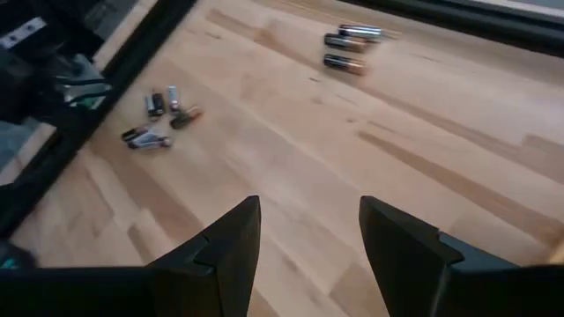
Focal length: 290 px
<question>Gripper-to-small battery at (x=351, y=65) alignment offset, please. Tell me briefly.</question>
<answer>Shift it 5.8 centimetres to the right and 4.1 centimetres up.</answer>
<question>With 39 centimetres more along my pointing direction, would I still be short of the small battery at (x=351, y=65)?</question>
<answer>no</answer>
